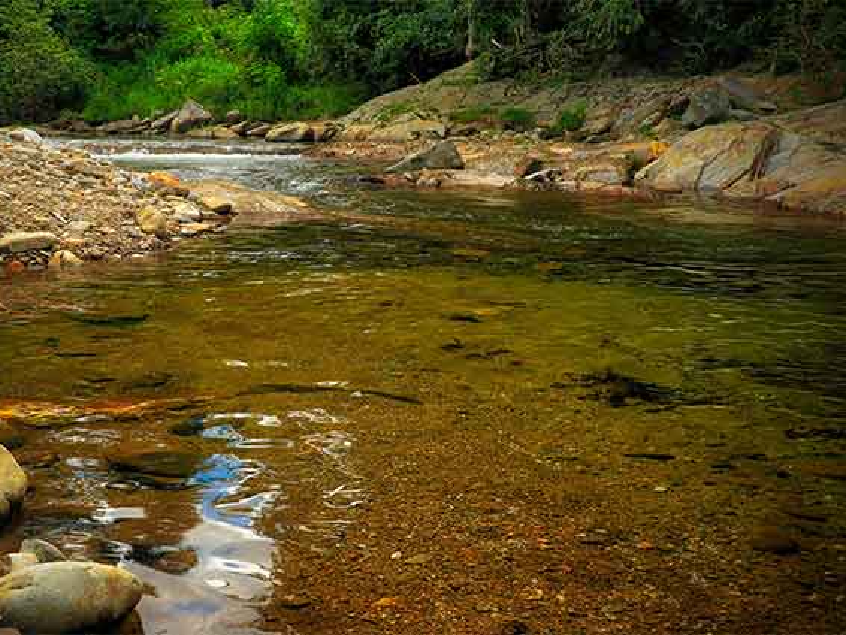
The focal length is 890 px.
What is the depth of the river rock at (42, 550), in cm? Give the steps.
Endpoints: (22, 541), (63, 560)
Real size ≈ 13.5 cm
Size in pixels = sqrt((63 - 22)^2 + (560 - 541)^2) = 45 px
Depth = focal length * real size / size in pixels = 890 * 13.5 / 45 = 267.0 cm
